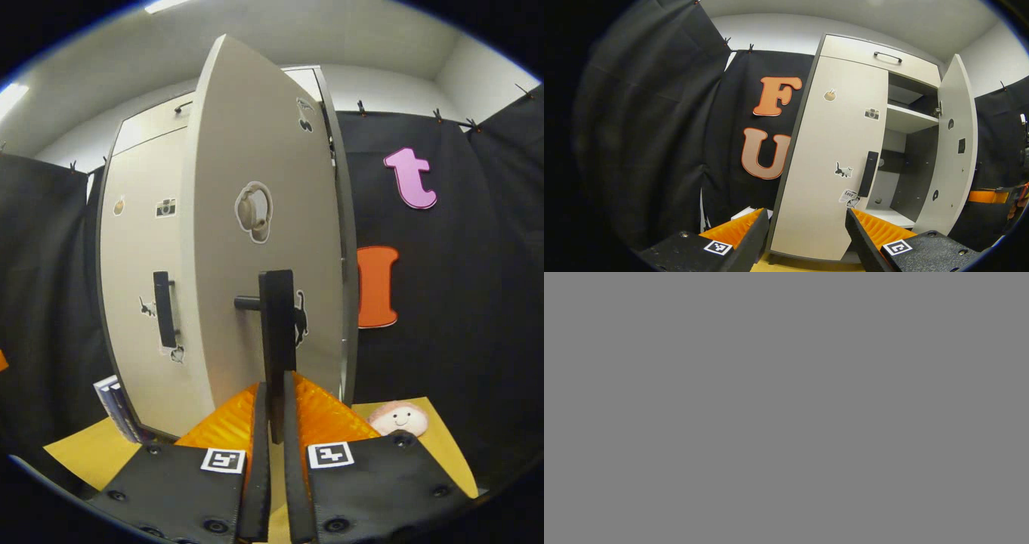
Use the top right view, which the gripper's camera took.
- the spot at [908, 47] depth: 153.8cm
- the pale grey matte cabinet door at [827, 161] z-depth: 43.4cm
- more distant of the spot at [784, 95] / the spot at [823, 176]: the spot at [784, 95]
